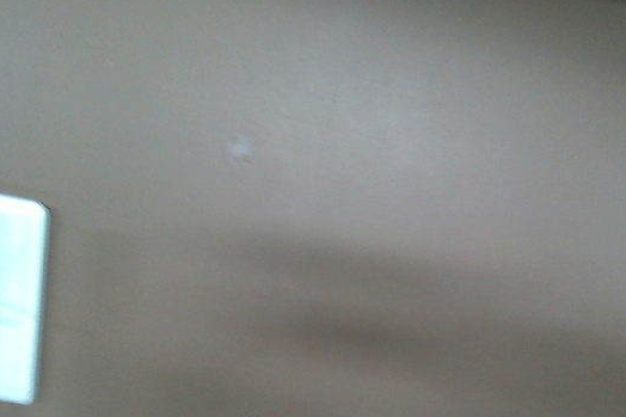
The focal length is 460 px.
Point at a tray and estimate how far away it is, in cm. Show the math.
Location: (4, 296)
Edges: (8, 196), (8, 402)
Size in pixels = 402 - 196 = 206 px
Actual size: about 24.4 cm
Distance from the camera = focal length * actual size / size in pixels = 460 * 24.4 / 206 = 54.5 cm
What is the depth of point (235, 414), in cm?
55.4
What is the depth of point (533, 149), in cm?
50.1
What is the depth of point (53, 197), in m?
0.512
